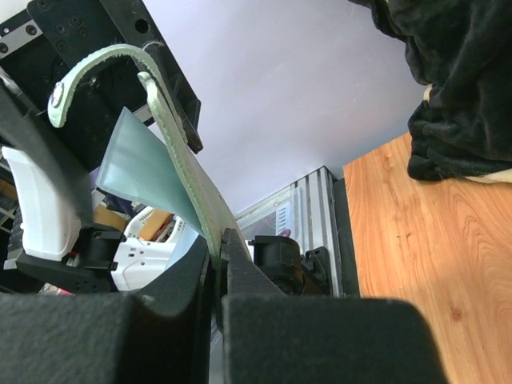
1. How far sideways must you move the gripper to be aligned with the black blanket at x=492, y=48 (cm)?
26.3 cm to the right.
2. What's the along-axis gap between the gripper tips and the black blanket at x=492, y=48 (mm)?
250 mm.
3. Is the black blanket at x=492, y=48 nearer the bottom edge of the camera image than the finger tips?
No.
